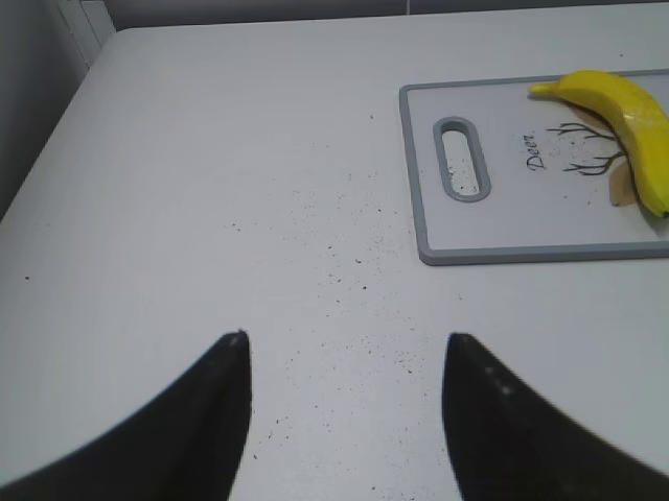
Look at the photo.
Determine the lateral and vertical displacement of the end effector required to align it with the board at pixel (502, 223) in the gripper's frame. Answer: Right 0.129 meters / down 0.064 meters
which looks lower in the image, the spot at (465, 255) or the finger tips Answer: The finger tips
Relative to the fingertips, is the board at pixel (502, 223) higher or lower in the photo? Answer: Higher
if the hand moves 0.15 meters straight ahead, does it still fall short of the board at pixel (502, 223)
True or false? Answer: True
